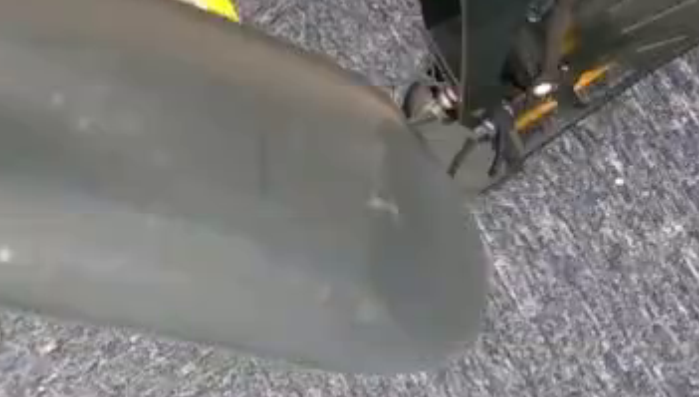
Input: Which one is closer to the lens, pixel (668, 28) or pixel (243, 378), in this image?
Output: Pixel (668, 28).
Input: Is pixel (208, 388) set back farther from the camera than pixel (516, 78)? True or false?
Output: True.
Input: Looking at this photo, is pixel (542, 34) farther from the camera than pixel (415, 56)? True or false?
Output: False.
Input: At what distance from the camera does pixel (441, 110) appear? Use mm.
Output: 608 millimetres.
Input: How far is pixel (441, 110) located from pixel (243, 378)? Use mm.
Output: 293 millimetres.
